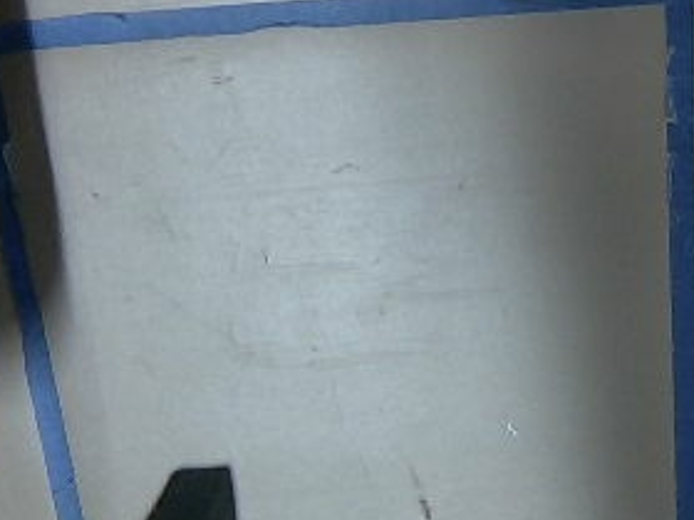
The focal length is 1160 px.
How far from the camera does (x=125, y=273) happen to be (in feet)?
1.395

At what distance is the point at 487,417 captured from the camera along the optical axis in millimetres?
430

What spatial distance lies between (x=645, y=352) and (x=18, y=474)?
9.41 inches

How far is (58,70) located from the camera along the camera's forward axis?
40.2 cm

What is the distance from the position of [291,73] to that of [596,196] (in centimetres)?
11.2

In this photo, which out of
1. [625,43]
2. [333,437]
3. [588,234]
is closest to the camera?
[625,43]

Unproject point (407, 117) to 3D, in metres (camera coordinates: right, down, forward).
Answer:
(0.021, -0.048, 0.394)

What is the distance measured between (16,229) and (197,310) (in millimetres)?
68

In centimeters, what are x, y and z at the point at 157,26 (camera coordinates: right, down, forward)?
(-6.2, -7.8, 39.2)

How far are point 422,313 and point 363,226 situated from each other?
3.9cm

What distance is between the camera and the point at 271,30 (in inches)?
15.29

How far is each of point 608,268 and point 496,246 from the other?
41mm

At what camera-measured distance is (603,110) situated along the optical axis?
15.16 inches

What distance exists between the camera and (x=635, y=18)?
37.3 cm

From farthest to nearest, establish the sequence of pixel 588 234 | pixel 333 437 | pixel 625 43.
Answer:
pixel 333 437
pixel 588 234
pixel 625 43

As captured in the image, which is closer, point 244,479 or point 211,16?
point 211,16

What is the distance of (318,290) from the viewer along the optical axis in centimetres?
42.0

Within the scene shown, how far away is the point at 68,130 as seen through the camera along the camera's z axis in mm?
409

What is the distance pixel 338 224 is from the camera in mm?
410

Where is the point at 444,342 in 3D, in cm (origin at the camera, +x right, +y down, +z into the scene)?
(3.6, 3.0, 42.2)

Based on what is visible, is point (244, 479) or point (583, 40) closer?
point (583, 40)

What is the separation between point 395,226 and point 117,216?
0.317 ft

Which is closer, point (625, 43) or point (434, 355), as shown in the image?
point (625, 43)
